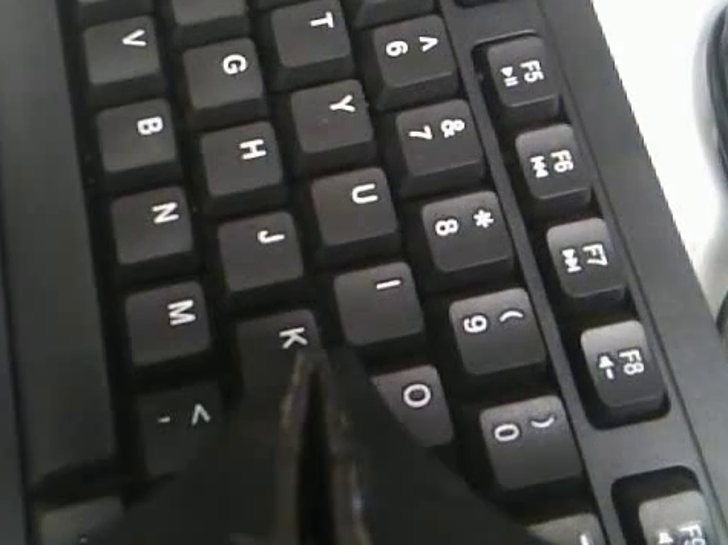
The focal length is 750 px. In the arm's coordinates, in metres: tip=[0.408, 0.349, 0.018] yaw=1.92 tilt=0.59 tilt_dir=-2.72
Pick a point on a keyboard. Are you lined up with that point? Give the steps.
Keyboard: pixel (226, 80)
Spot straight below the gripper: (312, 444)
Error right in the picture ≈ -0.019 m
Error up in the picture ≈ 0.069 m
Picture right, in the arm's axes = (cos(yaw), sin(yaw)) = (cos(1.92), sin(1.92)) = (-0.342, 0.940)
Picture up, in the arm's axes = (-sin(yaw), cos(yaw)) = (-0.940, -0.342)
Move = error right * picture right + error up * picture up = -0.019 * (-0.342, 0.940) + 0.069 * (-0.940, -0.342) = (-0.058, -0.041) m
New position = tip + move = (0.408, 0.349) + (-0.058, -0.041) = (0.350, 0.308) m
Length of the move = sqrt((-0.058)^2 + (-0.041)^2) = 0.071 m
Lined up (within 0.02 m)? 0.071 >= 0.02, so no
